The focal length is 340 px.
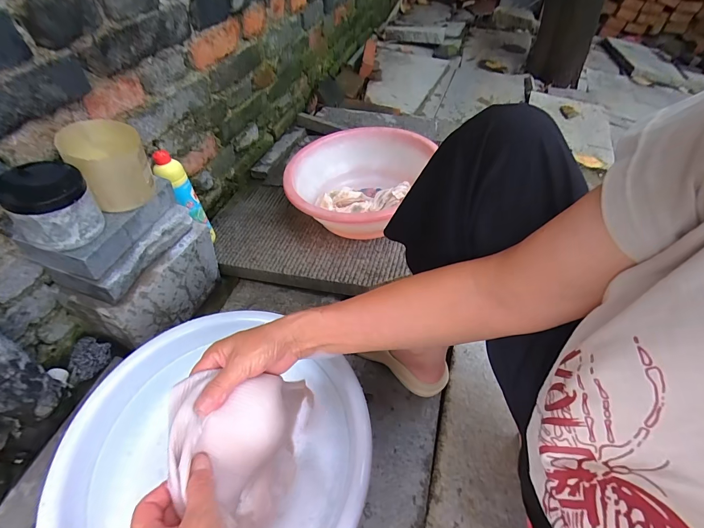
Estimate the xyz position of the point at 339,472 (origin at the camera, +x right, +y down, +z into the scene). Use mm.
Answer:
(-18, 292, 472)

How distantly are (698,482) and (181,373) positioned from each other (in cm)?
57.9

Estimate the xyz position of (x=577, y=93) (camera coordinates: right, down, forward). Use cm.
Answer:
(94.5, -71.3, 141.1)

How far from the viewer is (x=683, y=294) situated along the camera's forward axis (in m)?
0.169

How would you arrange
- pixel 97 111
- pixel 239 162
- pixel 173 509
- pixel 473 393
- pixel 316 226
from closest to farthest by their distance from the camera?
pixel 173 509
pixel 97 111
pixel 473 393
pixel 316 226
pixel 239 162

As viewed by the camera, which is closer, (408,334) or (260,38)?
(408,334)

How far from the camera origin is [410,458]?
57.3cm

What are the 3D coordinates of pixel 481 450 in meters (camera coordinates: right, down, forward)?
(0.224, 0.323, 0.583)

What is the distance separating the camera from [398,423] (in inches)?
23.76

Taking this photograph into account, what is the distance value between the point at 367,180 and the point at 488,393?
57.5 cm

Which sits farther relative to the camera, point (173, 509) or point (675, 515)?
point (173, 509)

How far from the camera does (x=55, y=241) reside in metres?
0.439

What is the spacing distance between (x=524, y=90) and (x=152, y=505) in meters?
1.694

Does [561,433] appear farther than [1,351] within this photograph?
No

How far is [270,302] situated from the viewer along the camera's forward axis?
74.4cm

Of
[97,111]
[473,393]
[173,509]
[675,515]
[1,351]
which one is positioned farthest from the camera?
[473,393]

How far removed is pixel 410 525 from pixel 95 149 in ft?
2.486

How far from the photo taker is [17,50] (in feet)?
1.346

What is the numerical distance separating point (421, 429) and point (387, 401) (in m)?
0.075

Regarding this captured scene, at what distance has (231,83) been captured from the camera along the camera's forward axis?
0.808 m

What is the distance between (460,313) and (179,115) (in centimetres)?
67.4

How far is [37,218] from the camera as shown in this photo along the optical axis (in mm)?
408

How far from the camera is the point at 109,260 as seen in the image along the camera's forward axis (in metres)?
0.497
